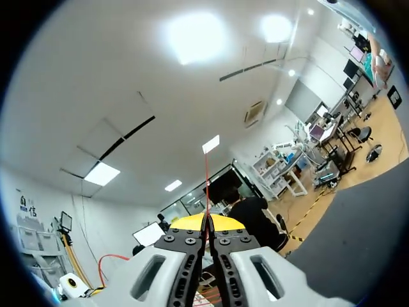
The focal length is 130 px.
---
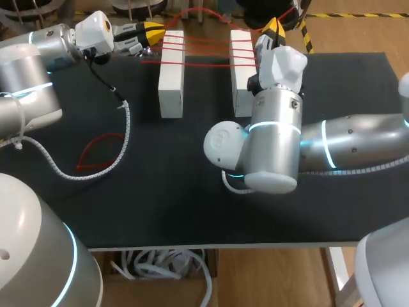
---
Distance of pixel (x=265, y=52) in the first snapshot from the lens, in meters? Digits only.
1.97
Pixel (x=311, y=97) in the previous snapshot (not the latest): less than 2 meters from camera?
no
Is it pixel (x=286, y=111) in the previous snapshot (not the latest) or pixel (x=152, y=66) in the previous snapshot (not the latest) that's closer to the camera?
pixel (x=152, y=66) in the previous snapshot (not the latest)
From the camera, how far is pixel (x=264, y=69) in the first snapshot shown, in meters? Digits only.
2.44
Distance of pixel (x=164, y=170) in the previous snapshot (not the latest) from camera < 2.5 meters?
no
